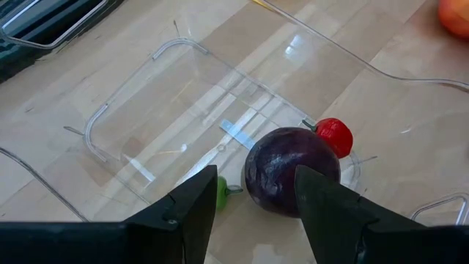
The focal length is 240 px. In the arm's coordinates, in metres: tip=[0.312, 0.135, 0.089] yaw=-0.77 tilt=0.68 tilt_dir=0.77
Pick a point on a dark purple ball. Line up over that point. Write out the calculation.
Dark purple ball: at (282, 176)
Going straight down, the gripper lands at: (249, 189)
Gap right in the picture ≈ 0.021 m
Gap up in the picture ≈ 0.007 m
Picture right, in the arm's axes = (cos(yaw), sin(yaw)) = (cos(-0.77), sin(-0.77)) = (0.718, -0.696)
Picture up, in the arm's axes = (-sin(yaw), cos(yaw)) = (0.696, 0.718)
Move = gap right · picture right + gap up · picture up = 0.021 · (0.718, -0.696) + 0.007 · (0.696, 0.718) = (0.020, -0.010) m
Goal = tip + move = (0.312, 0.135) + (0.020, -0.010) = (0.332, 0.125) m
Length of the move = √(0.020² + (-0.010)²) = 0.022 m
Lined up to begin with (within 0.02 m)? 0.022 ≥ 0.02, so no
